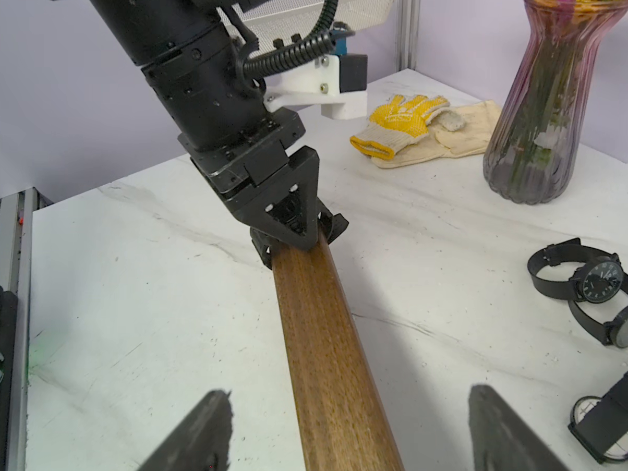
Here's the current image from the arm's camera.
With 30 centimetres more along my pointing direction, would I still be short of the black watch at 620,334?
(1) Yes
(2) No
2
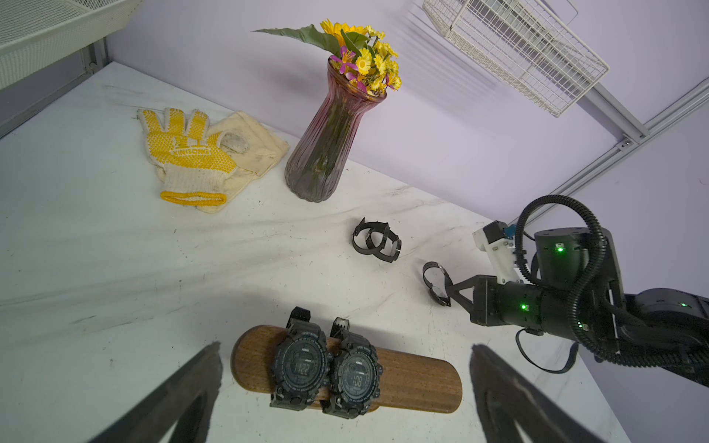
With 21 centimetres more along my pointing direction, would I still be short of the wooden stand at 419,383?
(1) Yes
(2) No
2
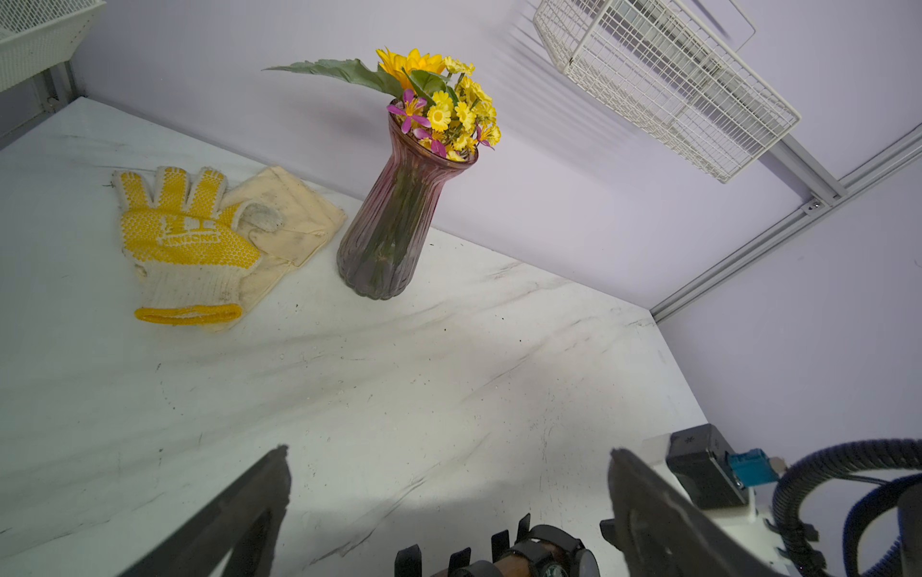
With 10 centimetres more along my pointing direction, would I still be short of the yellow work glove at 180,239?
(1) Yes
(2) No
1
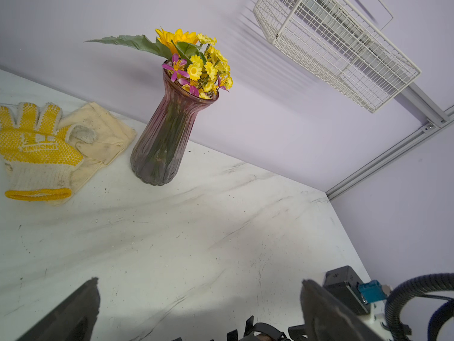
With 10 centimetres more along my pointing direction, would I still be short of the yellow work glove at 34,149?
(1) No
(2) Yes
2
